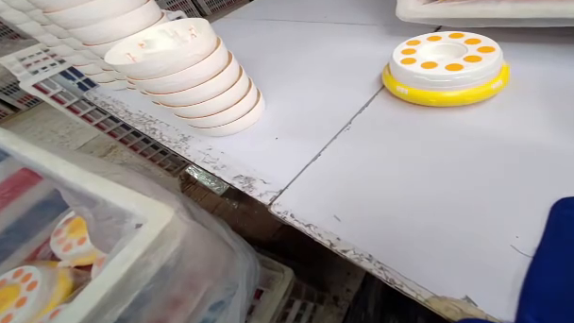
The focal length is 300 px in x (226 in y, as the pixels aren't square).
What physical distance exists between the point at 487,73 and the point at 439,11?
0.195 meters

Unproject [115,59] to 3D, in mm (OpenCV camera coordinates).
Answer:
(-242, -189, 388)

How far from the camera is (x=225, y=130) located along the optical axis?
1.847ft

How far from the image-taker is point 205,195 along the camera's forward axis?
106.2 cm

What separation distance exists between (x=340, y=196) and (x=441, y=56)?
30.8 centimetres

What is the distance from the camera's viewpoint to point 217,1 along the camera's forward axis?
282.3 cm

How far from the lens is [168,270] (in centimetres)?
35.8

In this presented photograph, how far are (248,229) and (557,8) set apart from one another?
0.944m

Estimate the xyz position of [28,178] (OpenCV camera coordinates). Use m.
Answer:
(-0.574, 0.039, 0.713)

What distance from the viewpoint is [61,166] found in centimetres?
44.2

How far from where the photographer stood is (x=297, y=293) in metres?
0.826

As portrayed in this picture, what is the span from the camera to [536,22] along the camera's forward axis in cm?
38.5

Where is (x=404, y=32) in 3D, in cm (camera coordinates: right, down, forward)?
(27.3, -39.0, 60.3)

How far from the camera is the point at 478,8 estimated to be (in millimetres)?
415

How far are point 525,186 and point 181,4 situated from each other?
3422 millimetres

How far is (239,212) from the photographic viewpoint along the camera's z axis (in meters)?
0.994

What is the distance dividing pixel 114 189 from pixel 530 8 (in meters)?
0.668
